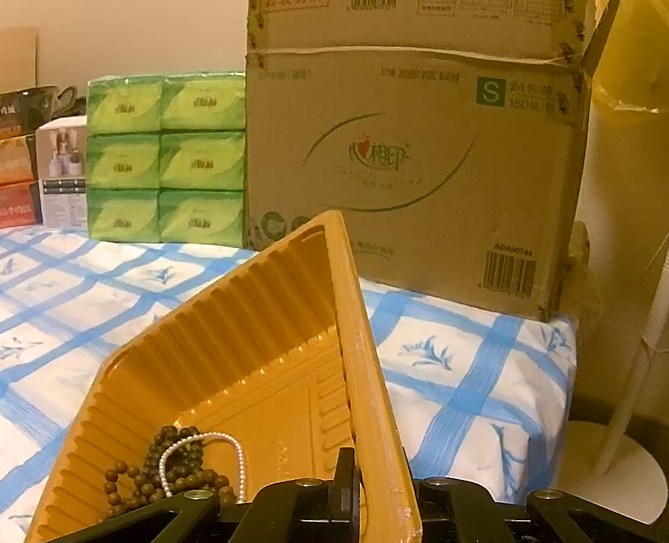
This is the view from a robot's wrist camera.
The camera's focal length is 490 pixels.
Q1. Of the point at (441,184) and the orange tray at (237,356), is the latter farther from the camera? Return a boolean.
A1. false

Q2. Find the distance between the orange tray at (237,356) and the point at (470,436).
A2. 7 inches

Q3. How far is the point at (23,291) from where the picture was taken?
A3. 22 inches

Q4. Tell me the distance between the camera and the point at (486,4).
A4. 17 inches

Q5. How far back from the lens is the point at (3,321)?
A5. 19 inches

